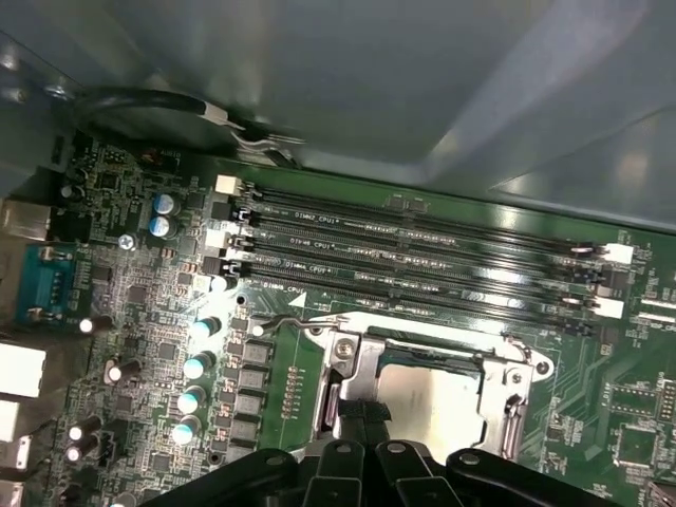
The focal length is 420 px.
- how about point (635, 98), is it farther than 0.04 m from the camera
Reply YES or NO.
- YES
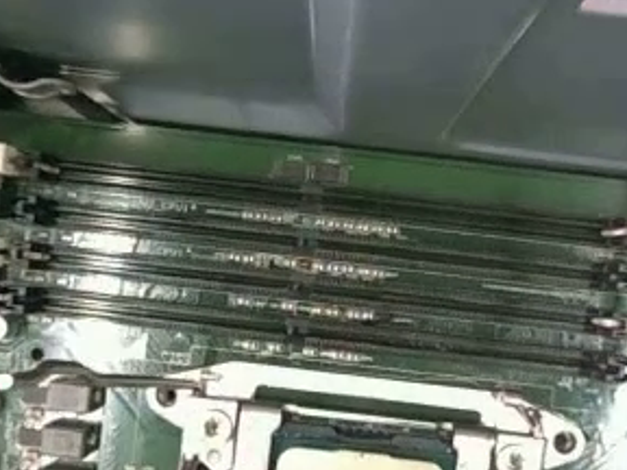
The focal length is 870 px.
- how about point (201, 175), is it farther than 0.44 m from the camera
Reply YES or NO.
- NO
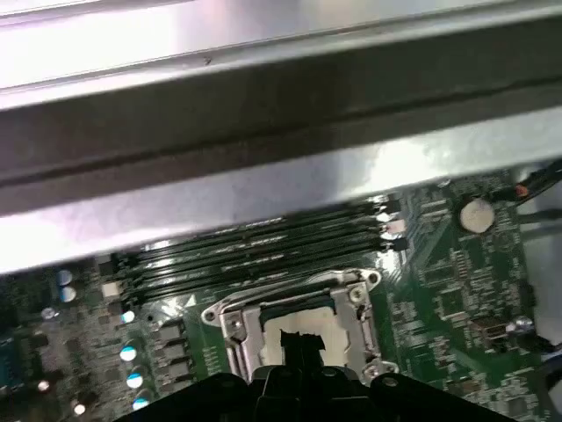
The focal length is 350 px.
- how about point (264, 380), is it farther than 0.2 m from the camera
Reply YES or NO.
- NO
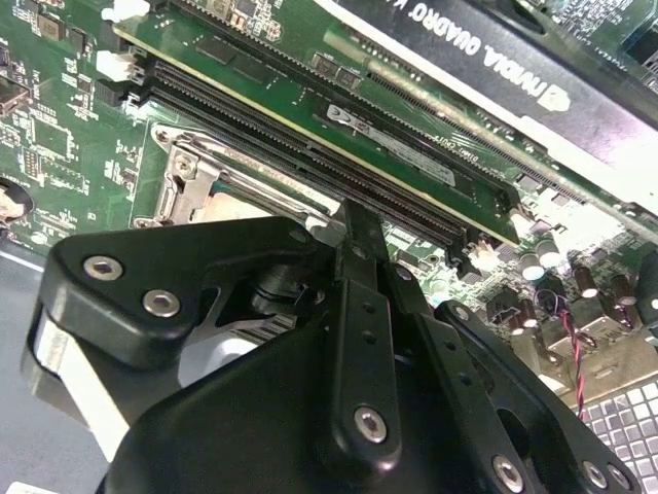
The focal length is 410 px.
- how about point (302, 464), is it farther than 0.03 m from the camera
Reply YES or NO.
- YES
